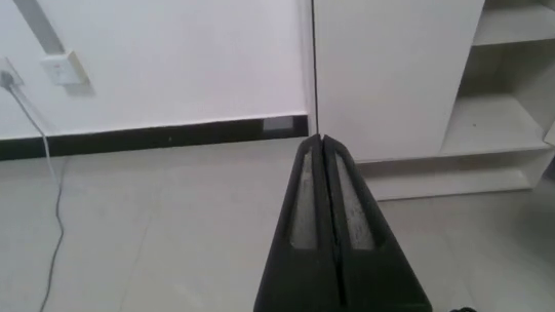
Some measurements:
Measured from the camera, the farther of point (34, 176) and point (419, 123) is point (34, 176).
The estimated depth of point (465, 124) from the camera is 68 cm.
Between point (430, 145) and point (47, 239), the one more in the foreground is point (430, 145).
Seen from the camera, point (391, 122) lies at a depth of 57 cm.
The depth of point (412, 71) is 51 cm.
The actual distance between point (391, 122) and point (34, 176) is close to 89 cm.
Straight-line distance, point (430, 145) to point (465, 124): 13 cm.
